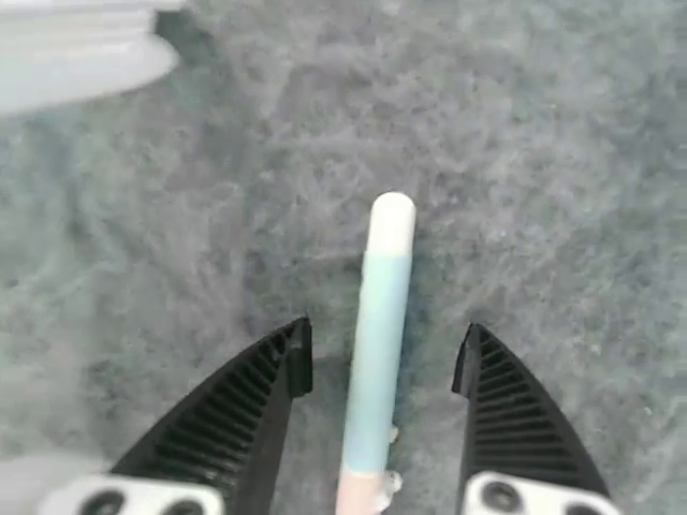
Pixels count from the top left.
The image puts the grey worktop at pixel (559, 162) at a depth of 12.2cm.
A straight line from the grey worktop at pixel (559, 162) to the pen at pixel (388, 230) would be 4.6cm long.
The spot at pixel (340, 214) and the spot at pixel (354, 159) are 1.5cm apart.
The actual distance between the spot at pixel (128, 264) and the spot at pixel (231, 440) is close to 6.8cm.
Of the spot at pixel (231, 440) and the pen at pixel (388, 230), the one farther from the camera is the pen at pixel (388, 230).
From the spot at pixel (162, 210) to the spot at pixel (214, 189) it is 1.6cm.
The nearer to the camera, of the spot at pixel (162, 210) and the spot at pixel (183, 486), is the spot at pixel (183, 486).
